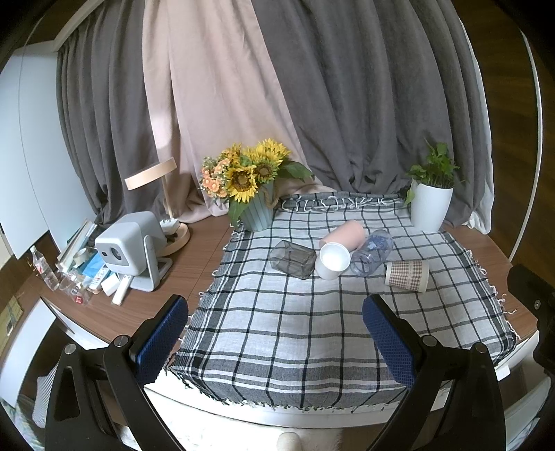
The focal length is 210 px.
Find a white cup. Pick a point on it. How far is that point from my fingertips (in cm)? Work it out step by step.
Where the fingertips would meet: at (274, 291), depth ≈ 13.1 cm
White cup: at (334, 259), depth ≈ 42.3 cm
Ahead = object depth − fingertip depth = 42.3 − 13.1 = 29.2 cm
Right of the fingertips ≈ 12.2 cm
Down from the fingertips ≈ 1.4 cm
Straight-line distance = √(ahead² + right² + down²) = √(29.2² + 12.2² + 1.4²) = 31.7 cm
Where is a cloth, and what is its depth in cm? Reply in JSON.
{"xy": [270, 337], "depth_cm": 35.6}
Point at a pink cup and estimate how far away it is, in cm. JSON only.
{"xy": [349, 233], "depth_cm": 48.9}
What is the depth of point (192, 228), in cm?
77.6
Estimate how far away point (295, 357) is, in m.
0.31
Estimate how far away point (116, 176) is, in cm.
73.4
